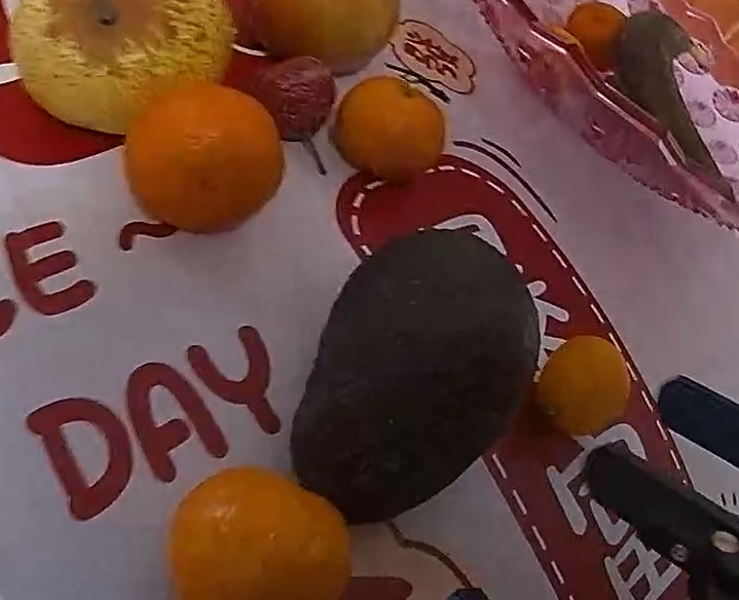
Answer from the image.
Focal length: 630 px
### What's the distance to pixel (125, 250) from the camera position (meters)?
about 0.180 meters

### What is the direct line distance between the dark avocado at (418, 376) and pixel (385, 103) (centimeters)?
about 11.3 centimeters

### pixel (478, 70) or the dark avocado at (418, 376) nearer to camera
the dark avocado at (418, 376)

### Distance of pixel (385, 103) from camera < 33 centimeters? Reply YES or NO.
YES

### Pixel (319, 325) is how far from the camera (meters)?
about 0.194 meters

